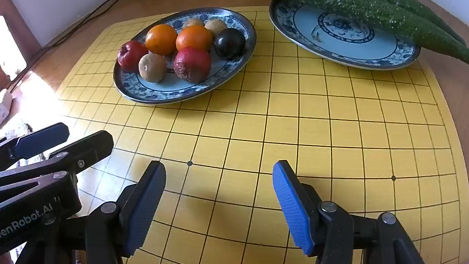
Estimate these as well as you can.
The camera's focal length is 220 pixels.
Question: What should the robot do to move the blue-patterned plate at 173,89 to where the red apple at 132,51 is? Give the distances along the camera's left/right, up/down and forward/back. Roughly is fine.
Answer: Left 4 cm / up 4 cm / forward 0 cm.

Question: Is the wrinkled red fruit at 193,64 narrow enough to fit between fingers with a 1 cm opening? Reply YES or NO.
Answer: NO.

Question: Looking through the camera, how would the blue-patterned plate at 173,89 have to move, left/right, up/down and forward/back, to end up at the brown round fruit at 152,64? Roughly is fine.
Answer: Left 2 cm / up 2 cm / back 1 cm.

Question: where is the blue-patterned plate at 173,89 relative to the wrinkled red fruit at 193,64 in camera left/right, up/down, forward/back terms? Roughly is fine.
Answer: Left 2 cm / down 2 cm / forward 2 cm.

